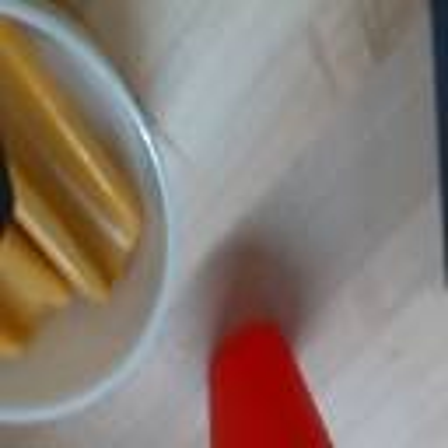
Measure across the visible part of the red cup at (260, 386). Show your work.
Physical size ≈ 5.0 cm
Opposite edges: (211, 386), (306, 386)
Size in pixels = 306 - 211 = 95 px
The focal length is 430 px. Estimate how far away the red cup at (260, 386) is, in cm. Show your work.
Depth = focal length * physical size / size in pixels = 430 * 5.0 / 95 = 22.6 cm
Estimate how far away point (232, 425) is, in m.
0.204
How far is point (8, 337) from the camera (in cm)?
18.5
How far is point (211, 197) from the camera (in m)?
0.213
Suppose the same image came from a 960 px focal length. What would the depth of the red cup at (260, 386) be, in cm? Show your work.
Depth = focal length * physical size / size in pixels = 960 * 5.0 / 95 = 50.5 cm
